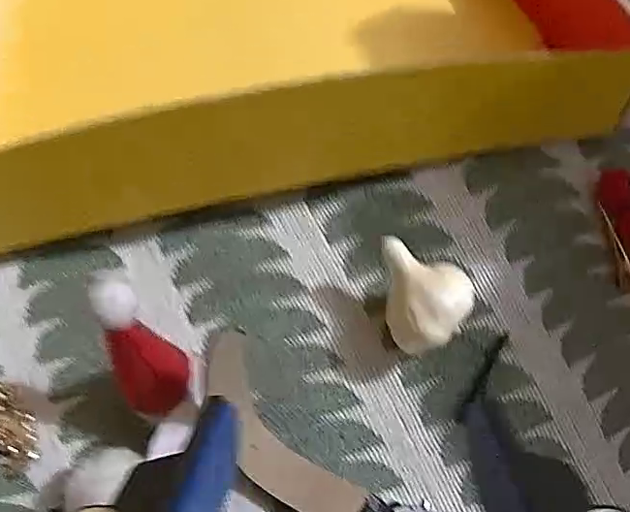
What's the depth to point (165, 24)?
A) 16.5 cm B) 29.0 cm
B
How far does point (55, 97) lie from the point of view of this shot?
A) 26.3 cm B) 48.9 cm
A
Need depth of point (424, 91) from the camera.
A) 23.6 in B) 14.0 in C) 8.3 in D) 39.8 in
C
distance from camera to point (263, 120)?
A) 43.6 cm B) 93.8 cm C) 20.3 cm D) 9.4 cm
C
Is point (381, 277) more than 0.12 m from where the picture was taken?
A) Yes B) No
A
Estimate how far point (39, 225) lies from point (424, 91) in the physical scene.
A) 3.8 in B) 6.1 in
B
